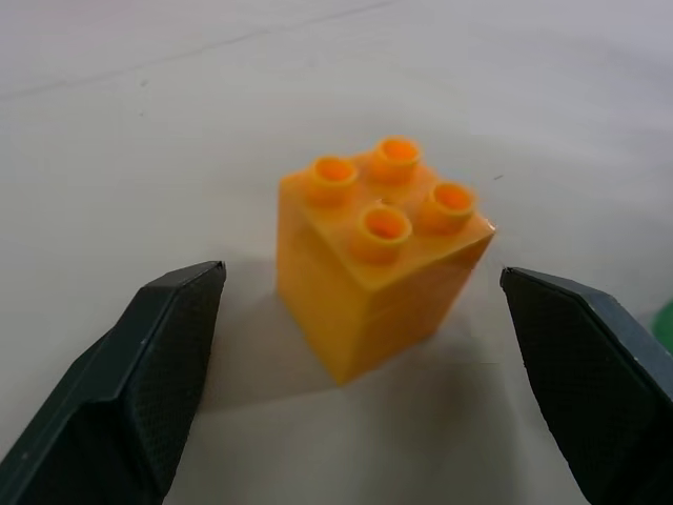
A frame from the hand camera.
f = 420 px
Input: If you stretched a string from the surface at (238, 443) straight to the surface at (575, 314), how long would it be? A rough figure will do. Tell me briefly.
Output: About 7 cm apart.
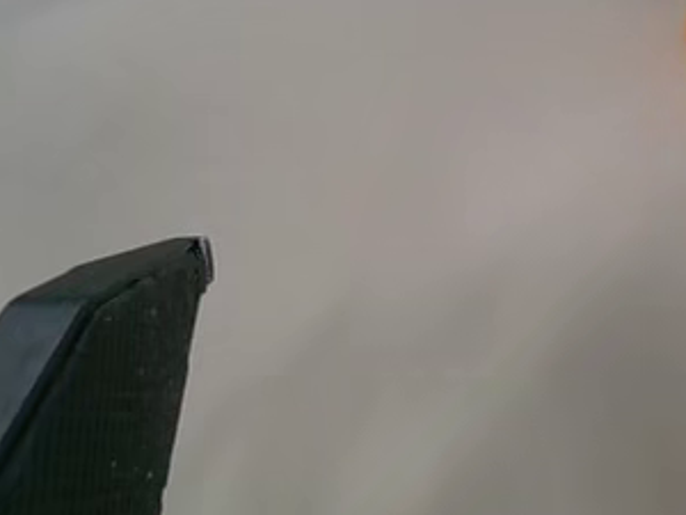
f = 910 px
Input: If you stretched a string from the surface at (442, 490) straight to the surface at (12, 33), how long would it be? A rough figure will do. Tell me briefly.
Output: About 20 cm apart.
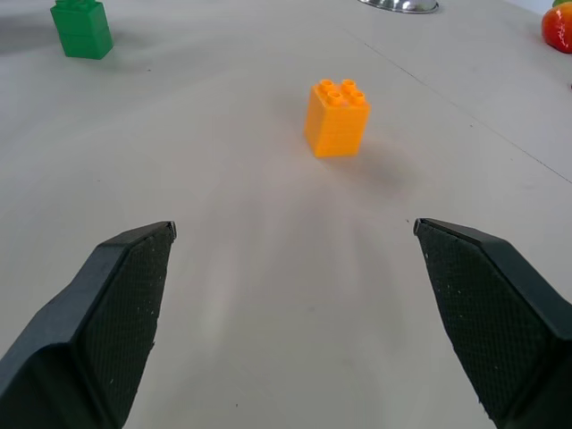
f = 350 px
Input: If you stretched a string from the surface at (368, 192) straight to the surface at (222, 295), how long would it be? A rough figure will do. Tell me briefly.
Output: About 11 cm apart.
